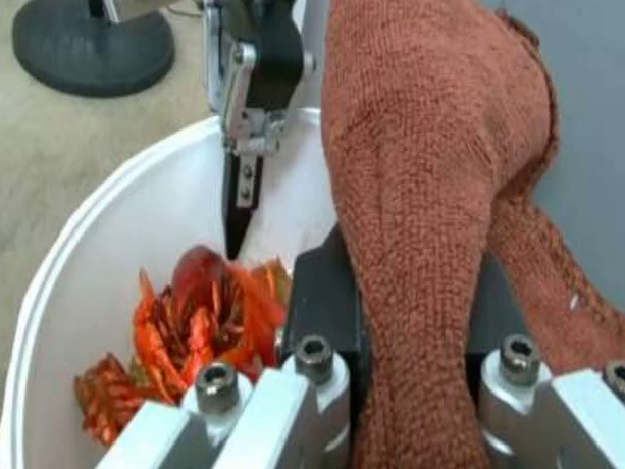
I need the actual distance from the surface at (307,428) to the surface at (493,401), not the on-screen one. About 0.032 m apart.
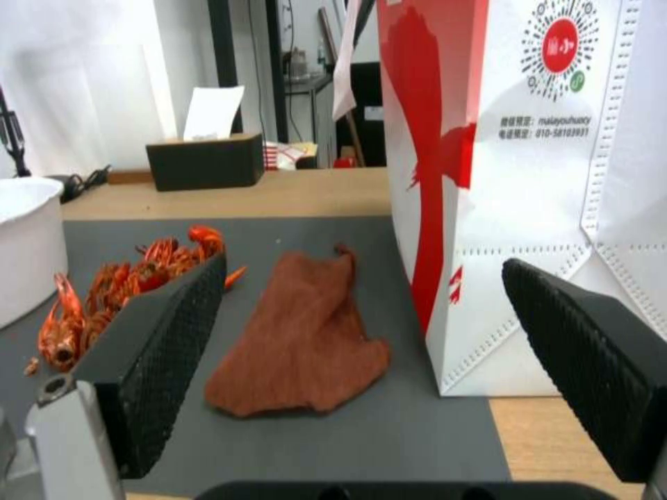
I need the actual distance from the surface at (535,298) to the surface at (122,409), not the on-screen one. About 0.113 m apart.
